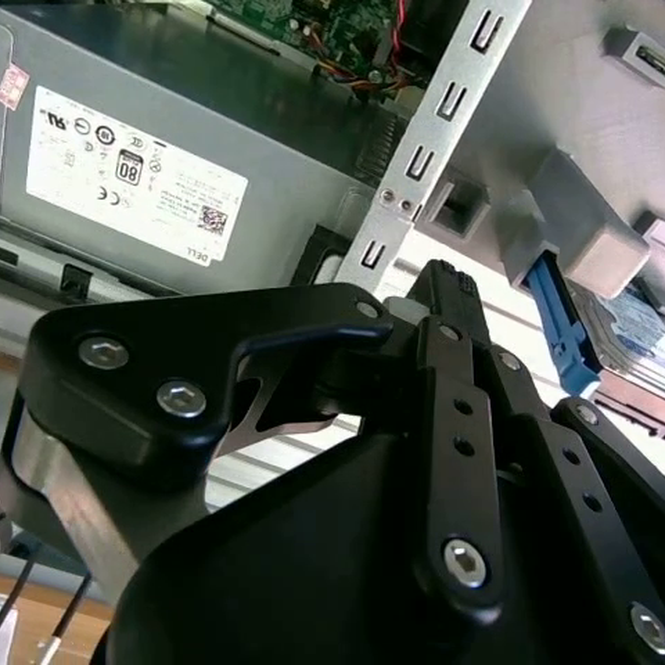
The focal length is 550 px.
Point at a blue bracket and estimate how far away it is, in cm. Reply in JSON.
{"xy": [575, 360], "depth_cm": 25.1}
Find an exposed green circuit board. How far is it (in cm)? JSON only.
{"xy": [353, 28], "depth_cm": 29.9}
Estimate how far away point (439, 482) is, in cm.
7.4
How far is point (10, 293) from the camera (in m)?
0.218
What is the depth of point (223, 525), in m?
0.065
